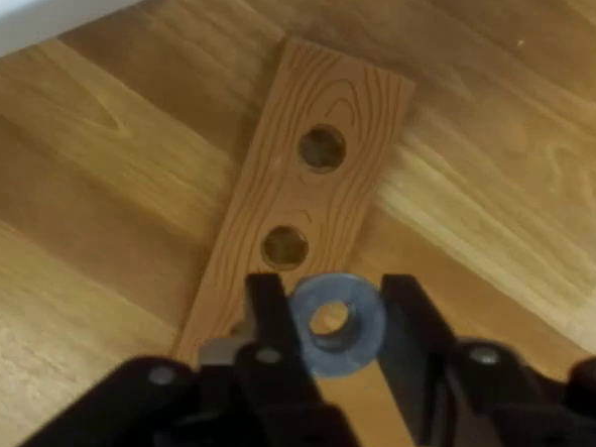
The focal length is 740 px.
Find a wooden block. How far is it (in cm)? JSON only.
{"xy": [307, 195], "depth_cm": 21.8}
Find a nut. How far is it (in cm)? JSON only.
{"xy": [333, 358], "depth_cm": 17.1}
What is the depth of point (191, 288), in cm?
22.8
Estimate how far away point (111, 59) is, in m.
0.21
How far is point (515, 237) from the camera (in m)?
0.23
